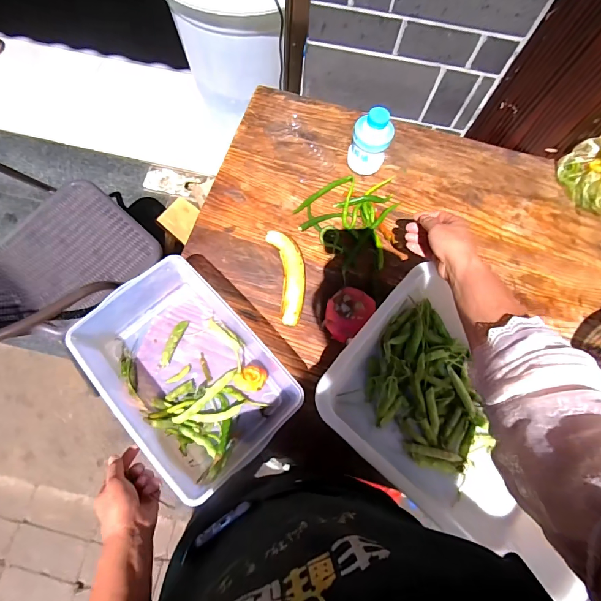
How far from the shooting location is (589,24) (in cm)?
61.3

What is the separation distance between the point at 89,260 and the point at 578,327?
1203mm

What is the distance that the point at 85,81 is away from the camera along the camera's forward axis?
1.85 m

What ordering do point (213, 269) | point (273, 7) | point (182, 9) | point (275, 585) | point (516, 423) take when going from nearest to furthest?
point (275, 585) < point (516, 423) < point (213, 269) < point (273, 7) < point (182, 9)

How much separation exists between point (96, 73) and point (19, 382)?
1.58 metres

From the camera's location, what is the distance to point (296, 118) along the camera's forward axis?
0.82 meters

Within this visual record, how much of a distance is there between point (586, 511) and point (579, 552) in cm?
2.9

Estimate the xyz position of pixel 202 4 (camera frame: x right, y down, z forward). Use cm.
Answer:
(-30.5, -91.9, 110.5)

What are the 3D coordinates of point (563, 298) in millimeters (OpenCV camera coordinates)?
(515, -6, 734)

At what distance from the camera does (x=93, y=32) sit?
1.77 meters

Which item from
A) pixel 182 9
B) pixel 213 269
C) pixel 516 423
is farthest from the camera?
pixel 182 9

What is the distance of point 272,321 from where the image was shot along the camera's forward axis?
666 mm

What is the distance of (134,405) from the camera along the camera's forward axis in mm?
571

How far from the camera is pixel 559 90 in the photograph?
0.71 m

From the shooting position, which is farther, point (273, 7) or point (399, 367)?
point (273, 7)

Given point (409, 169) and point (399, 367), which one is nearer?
point (399, 367)

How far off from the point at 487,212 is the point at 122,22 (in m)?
1.97

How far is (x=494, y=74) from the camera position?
77.6cm

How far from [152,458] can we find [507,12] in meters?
0.95

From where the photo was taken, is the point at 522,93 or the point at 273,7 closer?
the point at 522,93

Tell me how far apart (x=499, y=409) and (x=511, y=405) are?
1.3 cm

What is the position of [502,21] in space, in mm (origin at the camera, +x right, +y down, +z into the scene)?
(372, -517, 675)

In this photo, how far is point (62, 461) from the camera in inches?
49.54
